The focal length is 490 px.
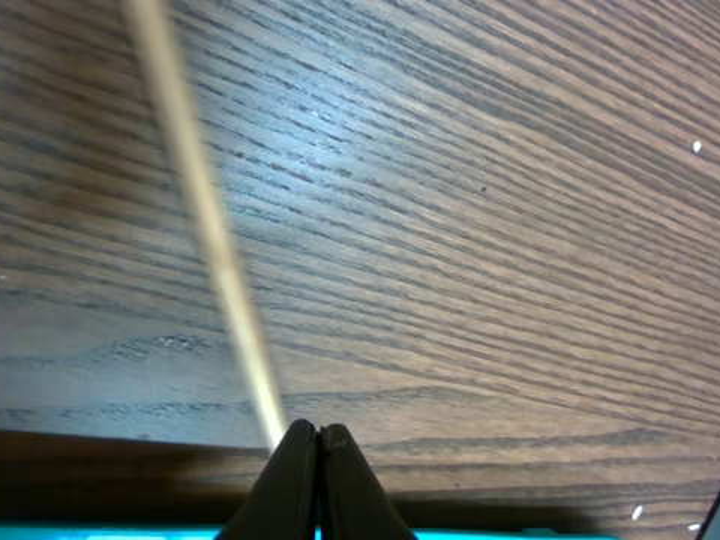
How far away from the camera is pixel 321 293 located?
0.135 meters

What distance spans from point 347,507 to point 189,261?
0.079 m

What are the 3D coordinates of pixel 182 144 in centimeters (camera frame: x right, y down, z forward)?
(-4.2, -3.0, 11.2)

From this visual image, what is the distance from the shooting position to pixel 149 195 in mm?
112

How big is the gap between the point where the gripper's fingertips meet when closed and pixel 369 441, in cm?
6.5

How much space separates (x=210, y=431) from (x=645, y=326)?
0.510 ft

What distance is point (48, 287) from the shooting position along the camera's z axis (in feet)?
0.359

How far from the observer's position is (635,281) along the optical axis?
0.176 metres

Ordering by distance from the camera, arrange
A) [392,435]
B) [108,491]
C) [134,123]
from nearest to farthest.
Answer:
[134,123]
[108,491]
[392,435]

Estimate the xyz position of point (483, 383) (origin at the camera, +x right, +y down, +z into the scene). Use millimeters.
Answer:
(40, 37, 165)

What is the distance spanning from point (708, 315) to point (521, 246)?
9.4 cm

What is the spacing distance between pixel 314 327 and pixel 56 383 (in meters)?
0.068

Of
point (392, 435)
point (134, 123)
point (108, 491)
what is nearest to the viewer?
point (134, 123)

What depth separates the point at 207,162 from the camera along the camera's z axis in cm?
11.5

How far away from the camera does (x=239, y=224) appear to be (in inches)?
4.80

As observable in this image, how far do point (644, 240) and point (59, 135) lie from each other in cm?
17.8

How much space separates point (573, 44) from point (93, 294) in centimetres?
14.6

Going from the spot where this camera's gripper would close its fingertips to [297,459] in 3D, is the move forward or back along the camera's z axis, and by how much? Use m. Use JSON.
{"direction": "back", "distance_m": 0.021}

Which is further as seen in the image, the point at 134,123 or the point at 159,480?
the point at 159,480

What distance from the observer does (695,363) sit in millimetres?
200

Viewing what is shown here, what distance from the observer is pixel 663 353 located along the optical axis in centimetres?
19.2

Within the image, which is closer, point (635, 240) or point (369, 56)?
point (369, 56)

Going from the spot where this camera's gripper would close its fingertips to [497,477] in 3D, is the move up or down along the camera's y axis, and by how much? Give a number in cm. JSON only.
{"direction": "down", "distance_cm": 4.1}

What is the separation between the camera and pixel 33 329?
0.363 ft

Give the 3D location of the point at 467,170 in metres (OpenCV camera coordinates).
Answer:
(0.030, -0.028, 0.141)

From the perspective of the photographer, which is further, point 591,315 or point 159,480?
point 591,315

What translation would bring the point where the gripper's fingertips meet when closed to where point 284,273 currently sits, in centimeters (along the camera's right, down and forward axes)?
(-1.1, -3.3, 3.5)
